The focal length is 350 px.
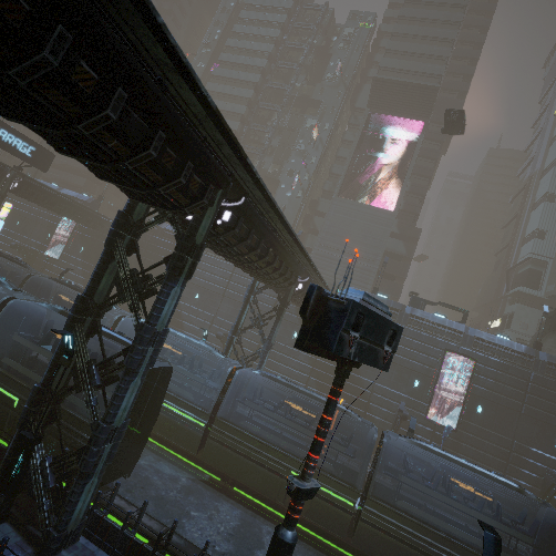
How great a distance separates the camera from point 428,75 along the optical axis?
47721 millimetres

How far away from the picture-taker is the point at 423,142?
52.4 metres

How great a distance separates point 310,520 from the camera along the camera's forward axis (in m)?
17.6

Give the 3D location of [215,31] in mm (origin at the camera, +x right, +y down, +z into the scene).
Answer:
(-11389, -45046, 62403)

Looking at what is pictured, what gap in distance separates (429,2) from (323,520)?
64.7 metres

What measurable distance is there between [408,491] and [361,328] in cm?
1521

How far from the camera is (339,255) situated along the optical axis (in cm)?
4870

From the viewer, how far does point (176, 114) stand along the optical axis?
780 cm

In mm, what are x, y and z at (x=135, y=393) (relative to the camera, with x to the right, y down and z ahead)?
(-4396, 3544, 11257)

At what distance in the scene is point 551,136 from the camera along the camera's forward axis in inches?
2281

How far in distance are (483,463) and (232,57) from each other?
6524 centimetres

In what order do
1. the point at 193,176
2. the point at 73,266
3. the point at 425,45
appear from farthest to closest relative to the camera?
the point at 425,45 > the point at 73,266 > the point at 193,176

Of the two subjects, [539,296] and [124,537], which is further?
[539,296]

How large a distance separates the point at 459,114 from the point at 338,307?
3368 centimetres

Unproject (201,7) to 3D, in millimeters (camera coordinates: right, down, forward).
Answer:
(-16428, -58002, 72905)

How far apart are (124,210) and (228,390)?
11.7 m

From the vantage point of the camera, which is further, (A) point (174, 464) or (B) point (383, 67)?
(B) point (383, 67)

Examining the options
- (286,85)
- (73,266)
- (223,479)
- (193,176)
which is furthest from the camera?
(286,85)

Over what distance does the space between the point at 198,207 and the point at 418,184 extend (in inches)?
1888

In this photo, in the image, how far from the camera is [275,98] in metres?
60.0

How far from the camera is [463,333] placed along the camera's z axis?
33405mm

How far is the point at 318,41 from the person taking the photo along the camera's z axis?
5838 cm

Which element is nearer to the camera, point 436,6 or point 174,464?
point 174,464
